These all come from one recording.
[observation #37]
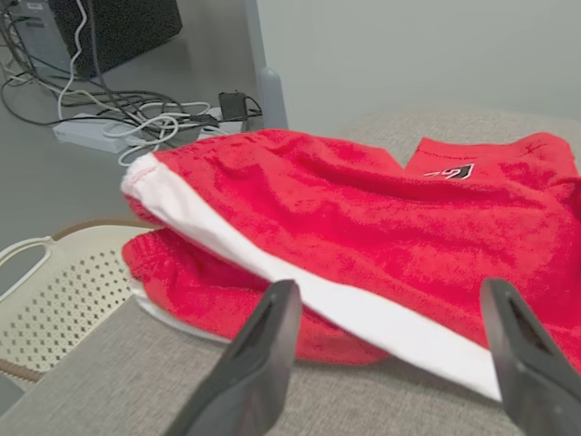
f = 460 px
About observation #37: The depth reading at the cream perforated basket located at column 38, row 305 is 62.3 cm.
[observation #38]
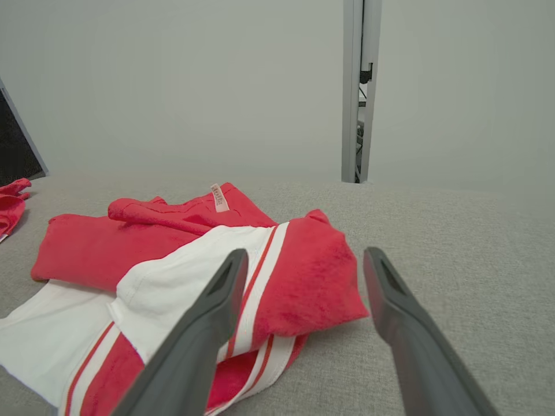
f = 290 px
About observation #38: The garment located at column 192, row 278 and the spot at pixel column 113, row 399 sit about 8.1 cm from each other.
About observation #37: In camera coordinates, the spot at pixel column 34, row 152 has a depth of 129.9 cm.
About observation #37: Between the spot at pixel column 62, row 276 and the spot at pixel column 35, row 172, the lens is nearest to the spot at pixel column 62, row 276.
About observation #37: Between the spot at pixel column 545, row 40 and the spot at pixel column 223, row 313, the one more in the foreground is the spot at pixel column 223, row 313.
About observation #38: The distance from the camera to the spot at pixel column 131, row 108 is 79.4 cm.
